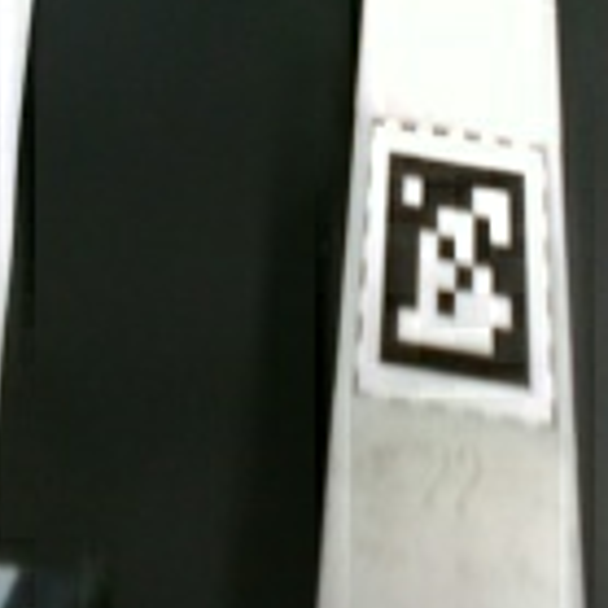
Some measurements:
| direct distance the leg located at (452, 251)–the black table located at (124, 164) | 7.2 cm |
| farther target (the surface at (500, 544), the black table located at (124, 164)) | The black table located at (124, 164) |
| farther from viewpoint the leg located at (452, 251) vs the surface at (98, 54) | The surface at (98, 54) |
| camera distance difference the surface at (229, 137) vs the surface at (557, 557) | 5.8 cm |
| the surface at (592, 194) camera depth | 13.2 cm |
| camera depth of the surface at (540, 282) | 9.2 cm |
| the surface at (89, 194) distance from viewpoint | 13.6 cm |
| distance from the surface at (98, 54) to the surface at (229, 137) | 3.1 cm |
